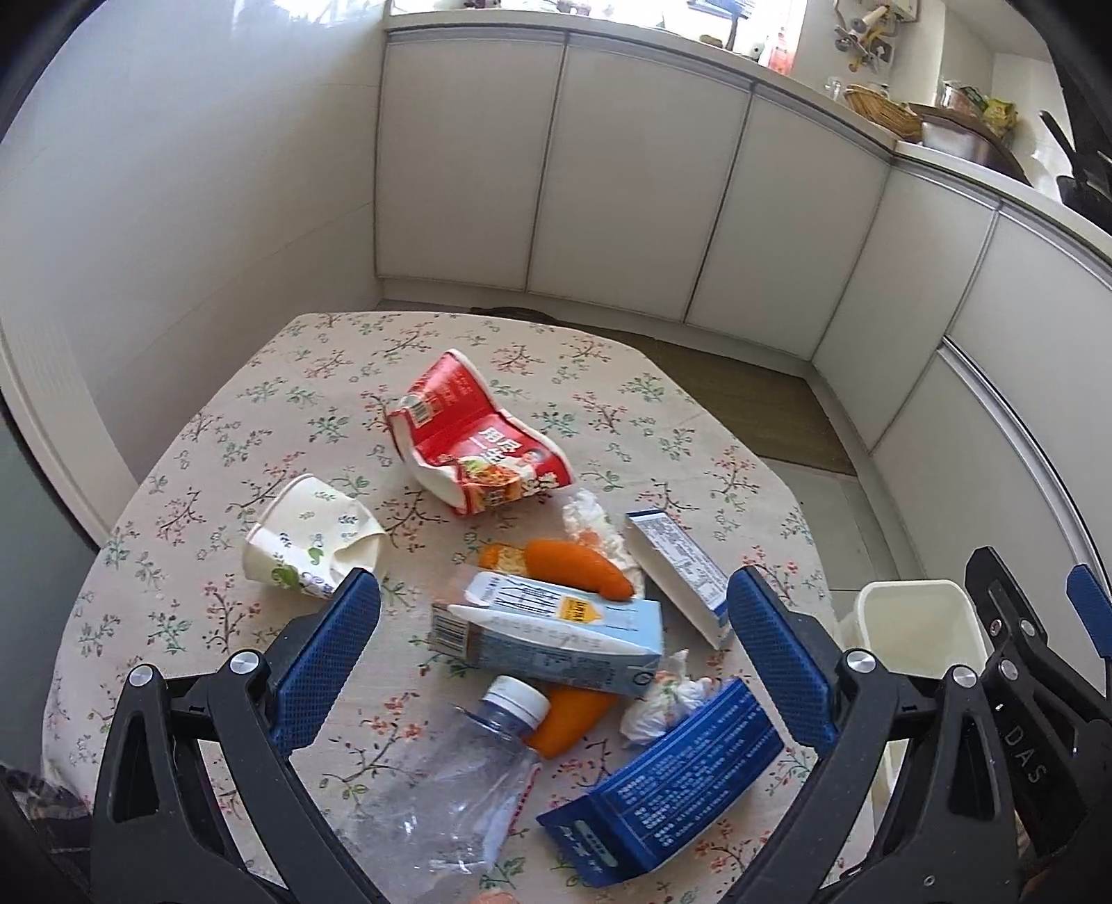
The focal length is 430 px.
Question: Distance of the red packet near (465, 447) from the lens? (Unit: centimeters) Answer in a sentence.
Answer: The range from the camera to the red packet near (465, 447) is 30.6 centimeters.

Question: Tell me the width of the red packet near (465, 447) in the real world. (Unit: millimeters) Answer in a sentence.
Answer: To fit around the red packet near (465, 447), the fingers should spread 110 millimeters.

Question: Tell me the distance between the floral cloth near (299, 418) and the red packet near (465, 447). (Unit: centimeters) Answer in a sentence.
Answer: In the real scene, the floral cloth near (299, 418) and the red packet near (465, 447) are separated by 17.0 centimeters, point to point.

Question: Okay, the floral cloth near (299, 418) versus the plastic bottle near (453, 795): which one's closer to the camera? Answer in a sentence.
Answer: Between the floral cloth near (299, 418) and the plastic bottle near (453, 795), the lens is nearest to the plastic bottle.

